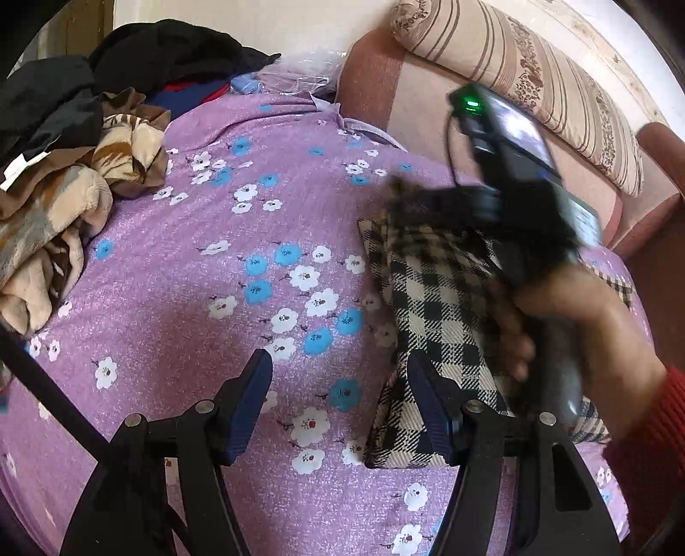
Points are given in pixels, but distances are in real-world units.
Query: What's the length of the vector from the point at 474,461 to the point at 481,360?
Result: Roughly 107 millimeters.
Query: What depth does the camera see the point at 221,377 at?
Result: Roughly 151 millimeters.
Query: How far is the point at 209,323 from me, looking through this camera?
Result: Roughly 168 millimeters.
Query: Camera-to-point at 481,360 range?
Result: Roughly 143 millimeters.
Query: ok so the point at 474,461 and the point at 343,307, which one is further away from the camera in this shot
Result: The point at 343,307.
